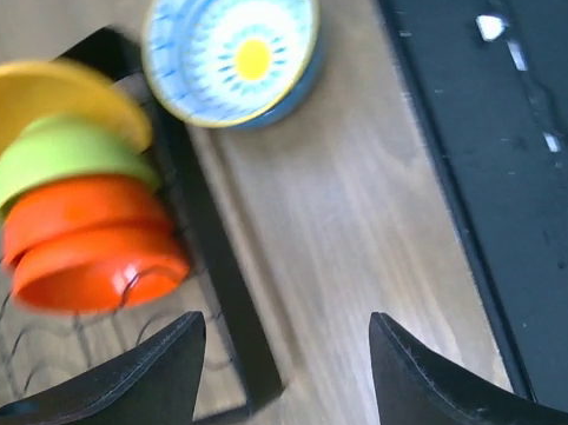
The patterned bowl at (230, 44) doesn't move. Which way, right or left, does the glossy red-orange round bowl at (105, 270) need to travel in the image to reach it? Return JSON. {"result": "right"}
gripper goes 150 mm forward, fingertips past the patterned bowl at (230, 44)? Return JSON. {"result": false}
Which way, up or down in the image, would the glossy red-orange round bowl at (105, 270) have to slide to end up at the patterned bowl at (230, 44)? Return JSON. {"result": "up"}
